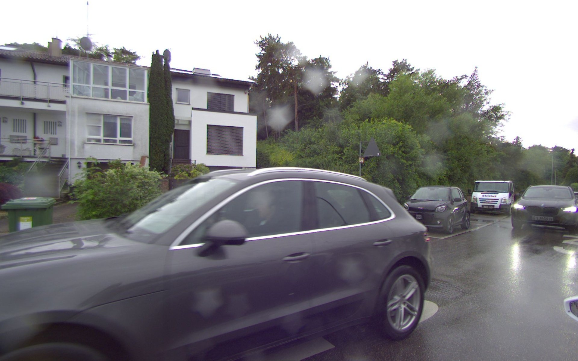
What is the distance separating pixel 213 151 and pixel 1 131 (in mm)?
12150

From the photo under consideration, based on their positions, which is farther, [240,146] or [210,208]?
[240,146]

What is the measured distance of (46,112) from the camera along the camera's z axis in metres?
18.1

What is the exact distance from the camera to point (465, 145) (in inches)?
847

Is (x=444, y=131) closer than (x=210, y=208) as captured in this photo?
No

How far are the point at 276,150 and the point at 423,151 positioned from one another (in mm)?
10572

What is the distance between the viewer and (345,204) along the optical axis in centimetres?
278

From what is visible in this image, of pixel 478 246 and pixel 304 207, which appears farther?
pixel 478 246

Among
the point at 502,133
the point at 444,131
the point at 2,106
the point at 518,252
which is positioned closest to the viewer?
the point at 518,252

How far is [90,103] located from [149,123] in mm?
3022

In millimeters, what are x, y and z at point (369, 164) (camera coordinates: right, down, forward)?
(3637, -809, 13787)

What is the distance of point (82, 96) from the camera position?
16079 mm

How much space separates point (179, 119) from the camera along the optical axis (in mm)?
20521

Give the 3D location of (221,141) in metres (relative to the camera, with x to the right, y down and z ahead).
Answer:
(-4.44, -2.53, 18.85)

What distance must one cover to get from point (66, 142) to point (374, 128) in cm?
1632

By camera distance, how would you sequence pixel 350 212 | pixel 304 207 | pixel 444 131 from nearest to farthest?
pixel 350 212 < pixel 304 207 < pixel 444 131

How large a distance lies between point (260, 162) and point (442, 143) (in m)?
17.6

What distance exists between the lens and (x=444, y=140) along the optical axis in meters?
22.7

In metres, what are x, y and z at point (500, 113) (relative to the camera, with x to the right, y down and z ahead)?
(21.31, -6.78, 30.25)

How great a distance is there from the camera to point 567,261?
33.0 feet

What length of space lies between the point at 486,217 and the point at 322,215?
58.9 feet

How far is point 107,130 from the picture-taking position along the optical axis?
884 inches

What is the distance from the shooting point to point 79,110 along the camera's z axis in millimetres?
16041
